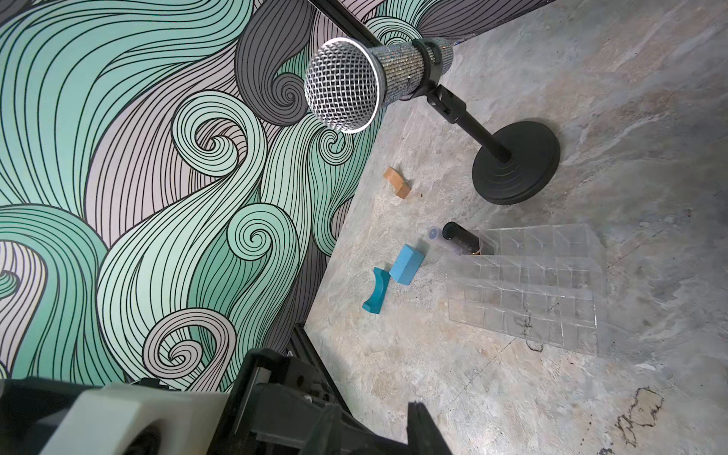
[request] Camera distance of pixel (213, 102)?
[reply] 19.6 inches
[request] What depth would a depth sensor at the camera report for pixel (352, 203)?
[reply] 25.1 inches
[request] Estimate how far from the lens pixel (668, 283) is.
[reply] 8.3 inches
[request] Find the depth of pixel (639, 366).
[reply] 8.4 inches
